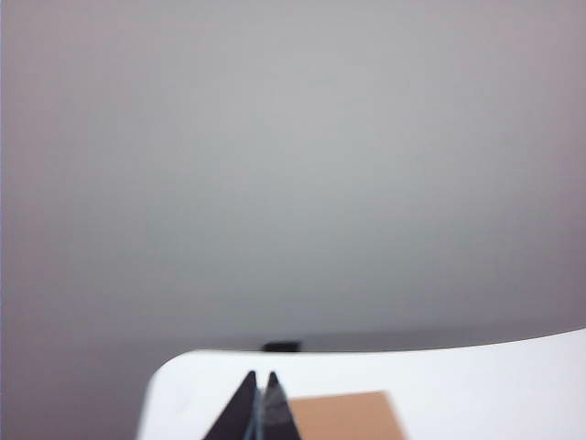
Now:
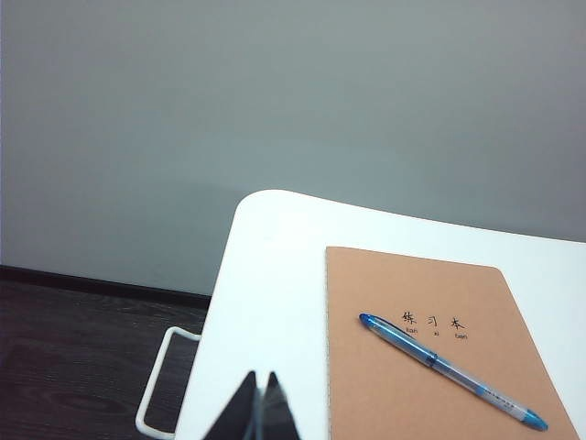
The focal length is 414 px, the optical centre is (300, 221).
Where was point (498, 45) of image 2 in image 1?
[366, 187]
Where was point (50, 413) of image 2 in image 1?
out of view
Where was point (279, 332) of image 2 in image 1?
out of view
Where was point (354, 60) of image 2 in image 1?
[254, 212]
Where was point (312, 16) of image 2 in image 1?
[212, 185]
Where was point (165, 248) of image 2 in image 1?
[96, 411]
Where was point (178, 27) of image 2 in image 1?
[93, 208]
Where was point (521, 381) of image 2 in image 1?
out of view
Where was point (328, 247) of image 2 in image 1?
hidden
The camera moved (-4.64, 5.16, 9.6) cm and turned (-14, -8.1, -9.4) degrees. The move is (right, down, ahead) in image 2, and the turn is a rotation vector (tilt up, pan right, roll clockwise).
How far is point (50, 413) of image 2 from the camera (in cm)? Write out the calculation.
Same point in image 1: out of view, so can't triangulate
Depth ≈ 90.9 cm
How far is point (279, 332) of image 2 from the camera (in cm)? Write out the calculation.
Same point in image 1: out of view, so can't triangulate
Depth ≈ 33.0 cm
